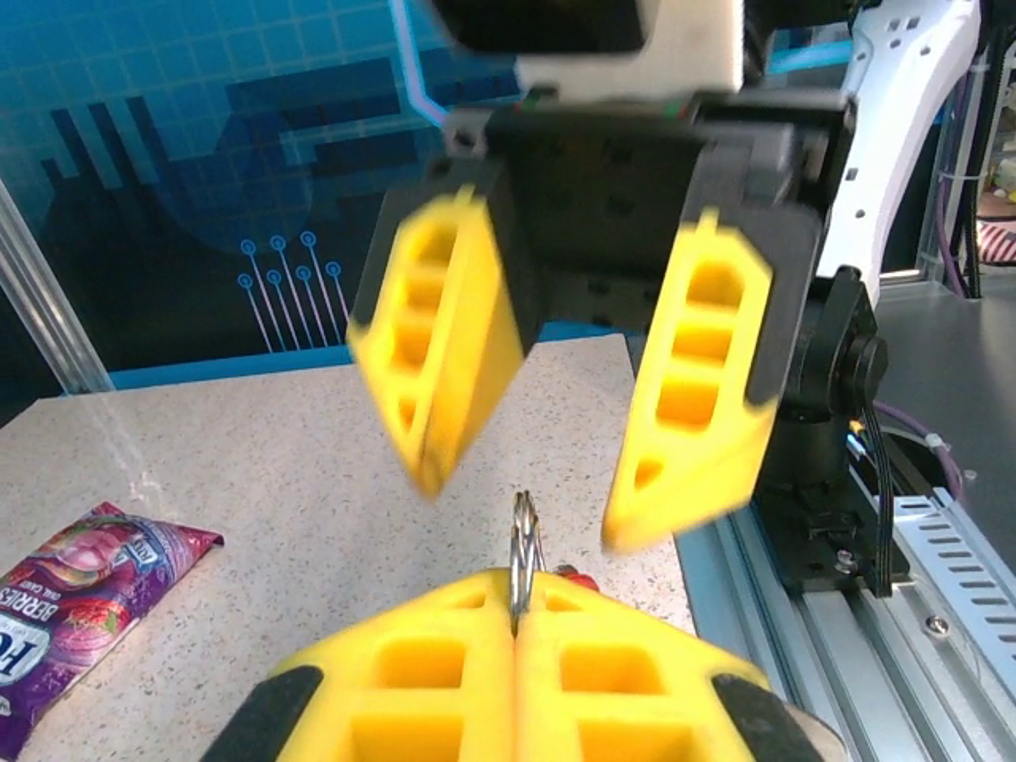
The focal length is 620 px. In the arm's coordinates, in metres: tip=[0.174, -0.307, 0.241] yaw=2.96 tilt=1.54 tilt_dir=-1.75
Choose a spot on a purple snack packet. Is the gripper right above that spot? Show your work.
Purple snack packet: at (75, 596)
Spot straight below the gripper: below the image
Error right in the image: about -0.321 m
Error up in the image: about 0.211 m
Image right, in the arm's axes = (cos(yaw), sin(yaw)) = (cos(2.96), sin(2.96)) = (-0.984, 0.181)
Image up, in the arm's axes = (-sin(yaw), cos(yaw)) = (-0.181, -0.984)
Move = error right * image right + error up * image up = -0.321 * (-0.984, 0.181) + 0.211 * (-0.181, -0.984) = (0.278, -0.266) m
New position = tip + move = (0.174, -0.307) + (0.278, -0.266) = (0.452, -0.573) m
Distance to move = sqrt(0.278^2 + (-0.266)^2) = 0.385 m
Lined up (within 0.02 m)? 0.385 >= 0.02, so no
